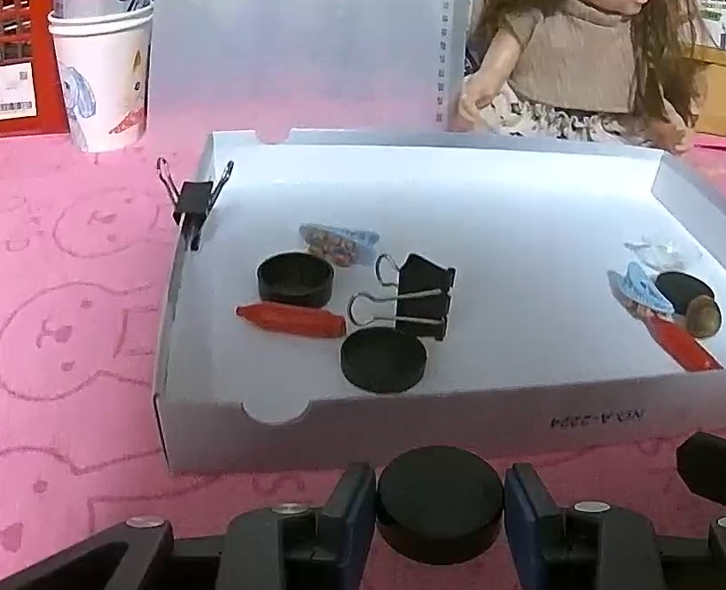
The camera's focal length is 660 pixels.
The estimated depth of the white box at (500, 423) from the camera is 21 centimeters.
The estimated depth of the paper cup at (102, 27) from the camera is 38 centimeters.
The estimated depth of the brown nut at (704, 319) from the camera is 28 centimeters.
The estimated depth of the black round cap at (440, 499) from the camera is 13 centimeters.
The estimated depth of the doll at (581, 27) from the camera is 42 centimeters.
